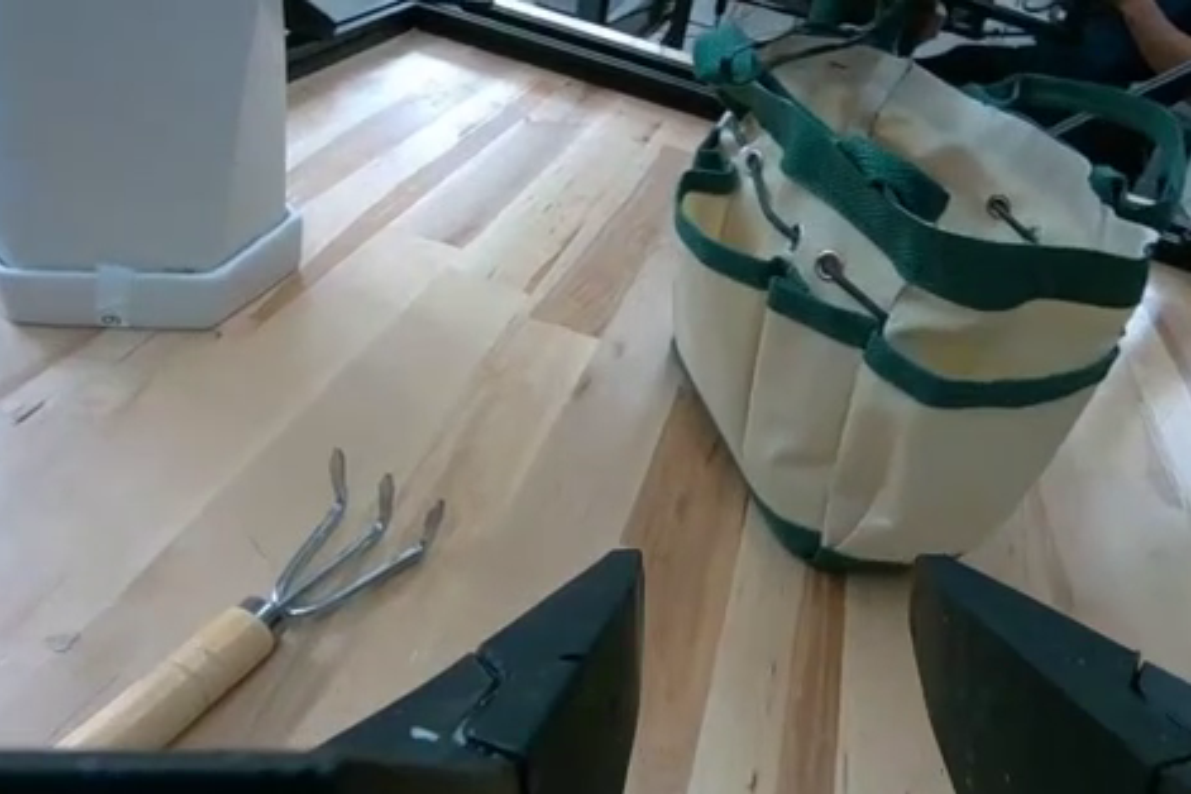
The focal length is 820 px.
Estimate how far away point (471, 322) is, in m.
0.373
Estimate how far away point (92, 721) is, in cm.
19.6
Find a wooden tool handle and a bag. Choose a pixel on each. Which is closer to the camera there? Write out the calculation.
Wooden tool handle: pixel (158, 706), depth ≈ 20.7 cm
Bag: pixel (911, 279), depth ≈ 23.6 cm
Comparison: 20.7 < 23.6
Closer to the camera: wooden tool handle
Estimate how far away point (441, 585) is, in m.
0.267
